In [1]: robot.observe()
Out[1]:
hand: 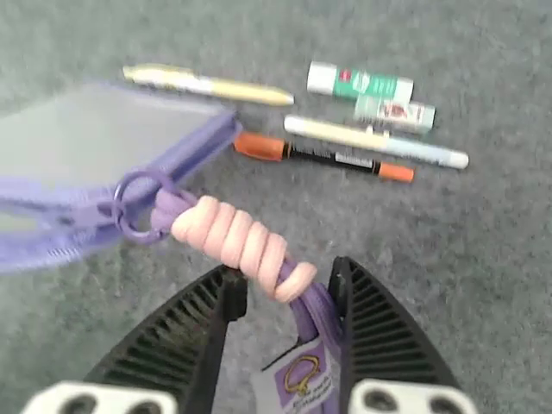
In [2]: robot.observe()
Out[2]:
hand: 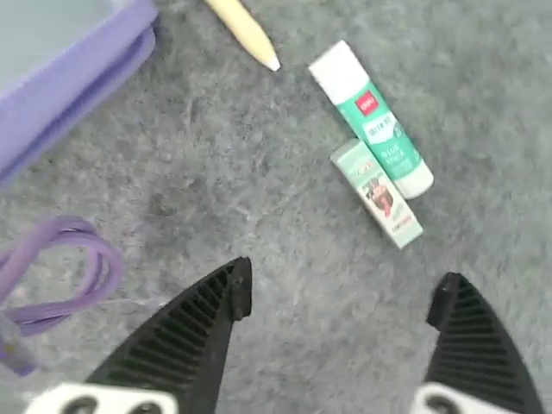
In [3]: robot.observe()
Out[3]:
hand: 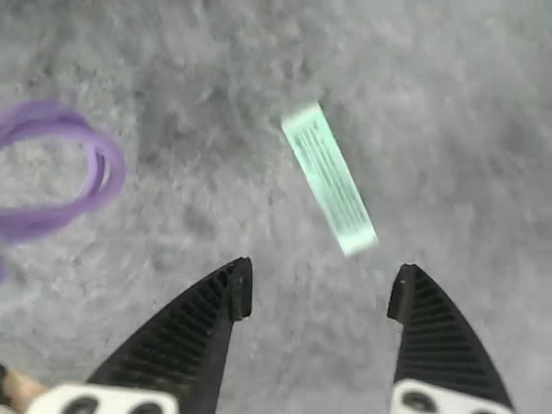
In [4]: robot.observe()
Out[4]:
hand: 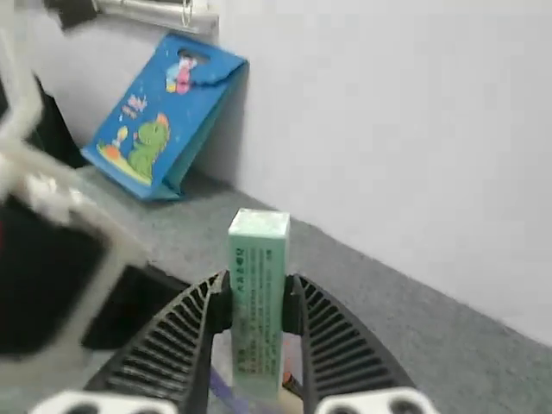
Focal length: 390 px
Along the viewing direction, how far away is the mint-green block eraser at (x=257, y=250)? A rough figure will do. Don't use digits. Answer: Eleven centimetres.
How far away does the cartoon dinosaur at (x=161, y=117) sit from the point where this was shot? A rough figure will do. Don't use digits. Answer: Sixty-three centimetres.
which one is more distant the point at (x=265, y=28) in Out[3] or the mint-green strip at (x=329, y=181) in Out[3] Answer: The mint-green strip at (x=329, y=181) in Out[3].
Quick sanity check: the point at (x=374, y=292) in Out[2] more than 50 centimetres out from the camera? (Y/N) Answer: N.
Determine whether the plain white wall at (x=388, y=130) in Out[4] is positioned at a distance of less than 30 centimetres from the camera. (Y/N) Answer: N.
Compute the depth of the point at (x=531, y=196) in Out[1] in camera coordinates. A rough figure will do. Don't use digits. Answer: Twenty-eight centimetres.
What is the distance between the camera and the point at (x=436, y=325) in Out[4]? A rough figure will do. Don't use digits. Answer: Forty-one centimetres.
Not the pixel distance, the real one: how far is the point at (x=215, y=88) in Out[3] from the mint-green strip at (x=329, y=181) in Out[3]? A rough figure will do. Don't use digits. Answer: Six centimetres.
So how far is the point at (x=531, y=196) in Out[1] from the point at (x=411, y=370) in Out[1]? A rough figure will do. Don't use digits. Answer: Twenty-five centimetres.
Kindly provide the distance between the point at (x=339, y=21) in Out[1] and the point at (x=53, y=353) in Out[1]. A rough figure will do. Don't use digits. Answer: Thirty-four centimetres.
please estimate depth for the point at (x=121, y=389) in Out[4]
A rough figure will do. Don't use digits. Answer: Seven centimetres.
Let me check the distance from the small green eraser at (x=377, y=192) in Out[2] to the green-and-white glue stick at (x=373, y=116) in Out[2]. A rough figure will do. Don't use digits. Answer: Four centimetres.
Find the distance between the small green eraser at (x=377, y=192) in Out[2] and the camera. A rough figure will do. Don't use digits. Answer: Nineteen centimetres.
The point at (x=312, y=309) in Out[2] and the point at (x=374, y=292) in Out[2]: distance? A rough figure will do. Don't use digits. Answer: Four centimetres.
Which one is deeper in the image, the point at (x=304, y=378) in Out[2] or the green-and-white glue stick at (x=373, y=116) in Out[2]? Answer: The point at (x=304, y=378) in Out[2].
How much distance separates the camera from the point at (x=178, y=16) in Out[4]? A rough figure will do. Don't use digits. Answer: Sixty-one centimetres.
